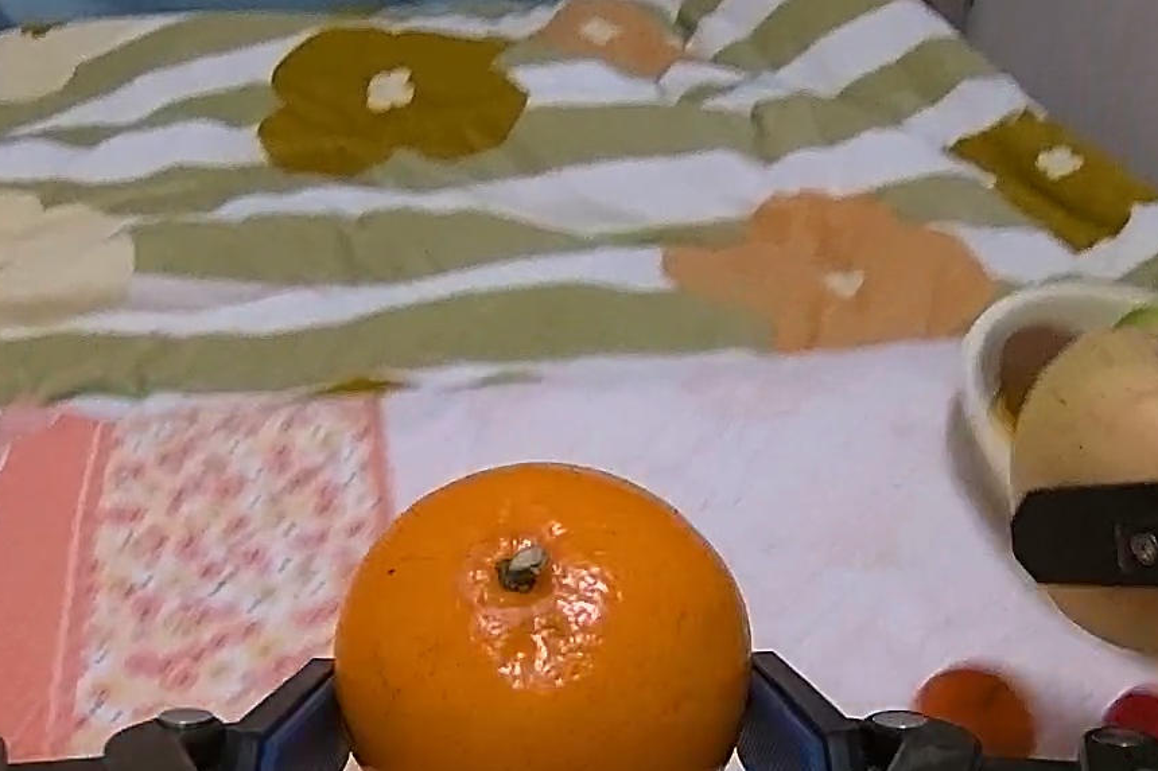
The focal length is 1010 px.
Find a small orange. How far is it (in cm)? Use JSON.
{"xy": [544, 642], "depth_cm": 12.6}
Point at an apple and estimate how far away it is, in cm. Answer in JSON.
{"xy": [1135, 405], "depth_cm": 16.2}
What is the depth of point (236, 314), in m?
0.73
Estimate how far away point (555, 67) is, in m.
0.91
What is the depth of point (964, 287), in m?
0.77
